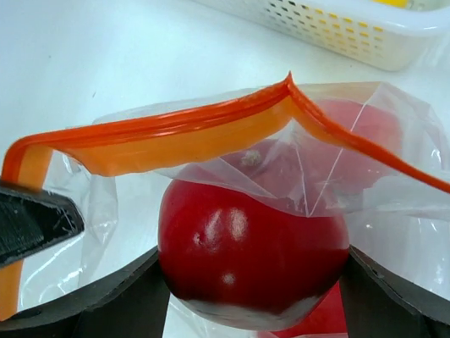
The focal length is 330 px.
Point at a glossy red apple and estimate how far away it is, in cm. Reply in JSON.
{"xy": [249, 264], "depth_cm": 10.6}
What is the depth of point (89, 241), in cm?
30.9
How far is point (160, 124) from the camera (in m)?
0.113
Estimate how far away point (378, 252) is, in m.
0.250
